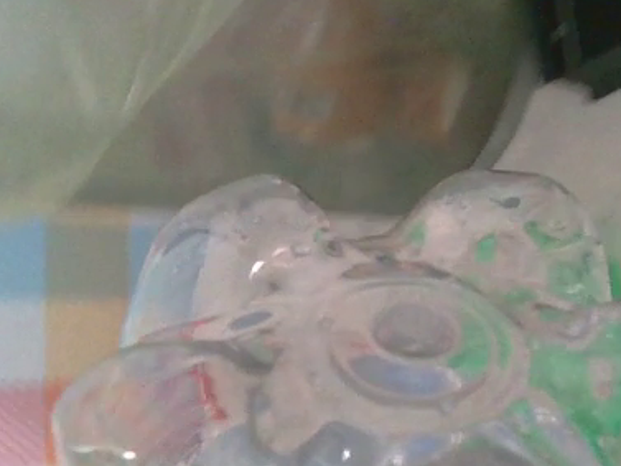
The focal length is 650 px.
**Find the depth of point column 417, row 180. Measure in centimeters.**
Looking through the camera, point column 417, row 180 is about 39.1 centimeters away.

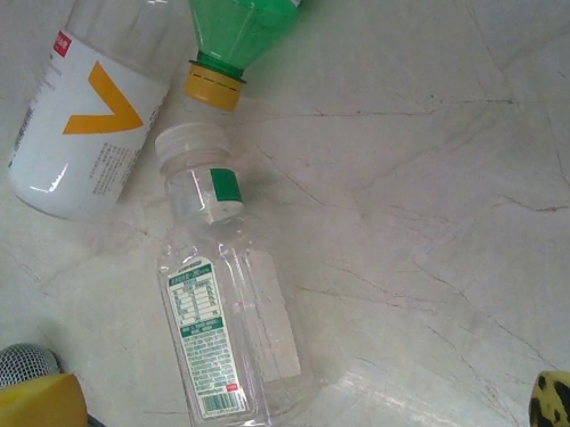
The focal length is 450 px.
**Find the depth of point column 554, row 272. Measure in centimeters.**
Looking through the camera, point column 554, row 272 is about 19.8 centimeters away.

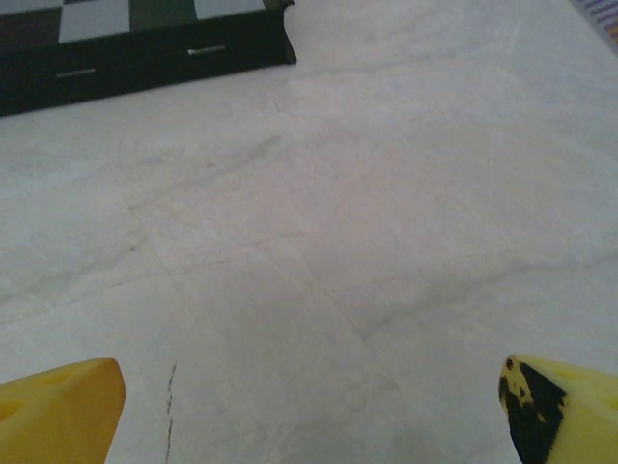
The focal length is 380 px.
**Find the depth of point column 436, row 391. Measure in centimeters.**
Looking through the camera, point column 436, row 391 is about 15.2 centimeters away.

